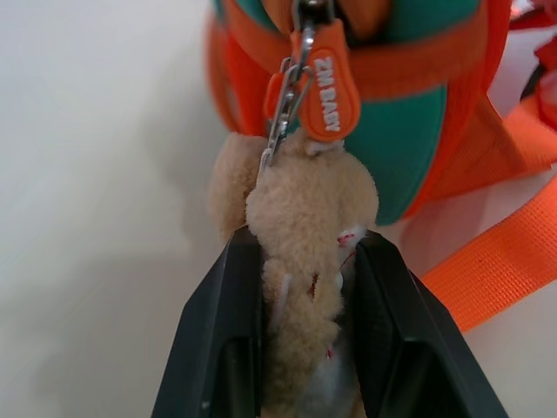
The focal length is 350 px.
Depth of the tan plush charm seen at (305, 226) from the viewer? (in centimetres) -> About 6.8 centimetres
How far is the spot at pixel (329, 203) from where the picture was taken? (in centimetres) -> About 7.2 centimetres
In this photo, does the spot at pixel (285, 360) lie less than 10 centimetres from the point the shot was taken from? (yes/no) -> Yes
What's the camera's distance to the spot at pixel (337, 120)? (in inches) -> About 2.7 inches
